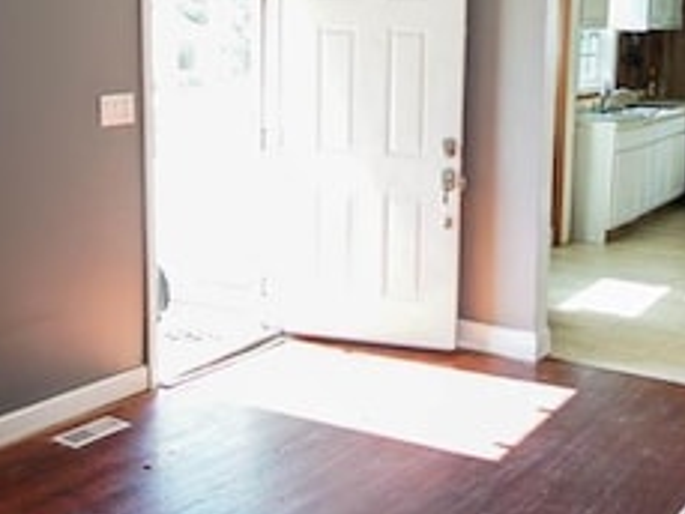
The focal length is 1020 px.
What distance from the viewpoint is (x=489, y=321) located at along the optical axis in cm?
511

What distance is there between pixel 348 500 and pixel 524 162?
6.51 ft

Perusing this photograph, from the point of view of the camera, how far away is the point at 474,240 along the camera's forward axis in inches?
199

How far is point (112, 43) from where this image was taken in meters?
4.14

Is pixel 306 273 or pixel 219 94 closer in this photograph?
pixel 306 273

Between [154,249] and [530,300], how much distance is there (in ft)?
5.92

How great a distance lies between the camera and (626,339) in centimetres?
530

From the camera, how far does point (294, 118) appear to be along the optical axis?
5070 mm

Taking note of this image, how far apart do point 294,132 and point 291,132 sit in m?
0.02

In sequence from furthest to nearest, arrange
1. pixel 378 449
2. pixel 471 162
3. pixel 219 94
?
1. pixel 219 94
2. pixel 471 162
3. pixel 378 449

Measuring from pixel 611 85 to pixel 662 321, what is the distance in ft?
11.9

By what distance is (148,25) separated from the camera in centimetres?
425

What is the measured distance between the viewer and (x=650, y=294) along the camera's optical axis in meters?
6.14

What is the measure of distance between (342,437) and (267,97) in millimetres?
1880

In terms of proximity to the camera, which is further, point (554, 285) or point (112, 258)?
point (554, 285)

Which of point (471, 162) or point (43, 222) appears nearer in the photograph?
point (43, 222)

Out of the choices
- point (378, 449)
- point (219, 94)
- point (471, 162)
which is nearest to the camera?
point (378, 449)

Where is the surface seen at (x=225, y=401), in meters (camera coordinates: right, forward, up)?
(-0.48, 4.48, -0.60)

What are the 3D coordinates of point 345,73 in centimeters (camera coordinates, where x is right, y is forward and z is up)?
(2, 492, 90)

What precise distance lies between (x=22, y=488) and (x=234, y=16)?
3.40 meters

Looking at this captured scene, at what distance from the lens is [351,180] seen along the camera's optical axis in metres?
5.04

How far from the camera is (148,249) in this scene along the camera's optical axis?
449 centimetres

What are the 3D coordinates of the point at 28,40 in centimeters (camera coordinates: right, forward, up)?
(-116, 383, 81)
